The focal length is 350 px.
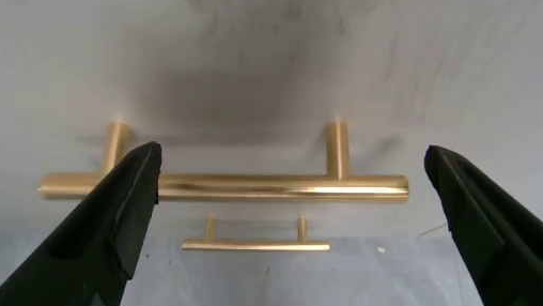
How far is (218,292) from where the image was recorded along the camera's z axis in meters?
0.52

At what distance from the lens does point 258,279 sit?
529mm

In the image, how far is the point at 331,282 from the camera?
0.53 metres

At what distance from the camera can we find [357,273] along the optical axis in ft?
1.75

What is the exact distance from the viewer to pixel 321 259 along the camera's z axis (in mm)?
539

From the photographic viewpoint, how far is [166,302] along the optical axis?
515 mm

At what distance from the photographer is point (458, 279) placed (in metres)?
0.53

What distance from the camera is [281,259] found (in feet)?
1.77
